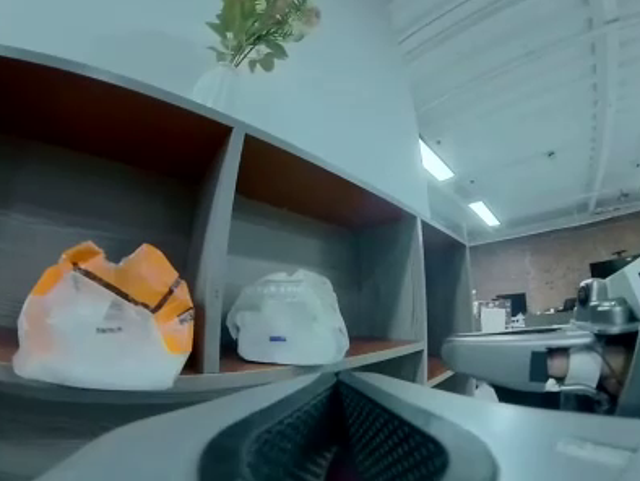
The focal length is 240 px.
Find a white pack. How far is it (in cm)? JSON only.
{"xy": [286, 320], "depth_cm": 20.4}
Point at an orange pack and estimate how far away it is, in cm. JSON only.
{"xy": [108, 317], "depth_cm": 11.5}
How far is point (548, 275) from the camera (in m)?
3.66
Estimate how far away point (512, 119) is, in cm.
188.0
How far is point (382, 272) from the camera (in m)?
0.42
